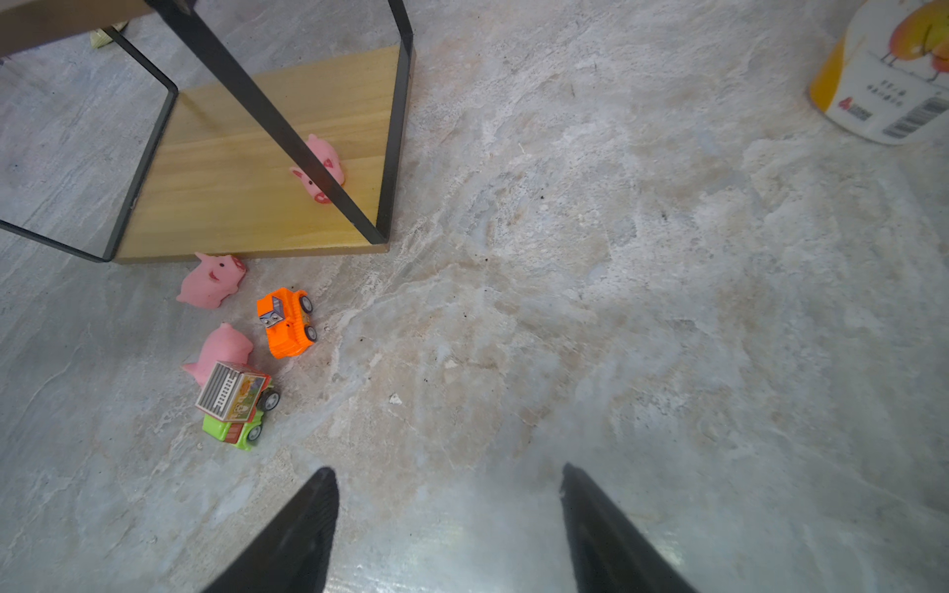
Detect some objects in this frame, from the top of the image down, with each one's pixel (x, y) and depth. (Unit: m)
- pink toy pig: [322, 148], 0.258 m
- wooden shelf: [216, 182], 0.313 m
- pink toy pig: [215, 278], 0.261 m
- orange toy truck: [284, 313], 0.234 m
- pink toy pig: [226, 344], 0.238 m
- green toy truck: [235, 399], 0.209 m

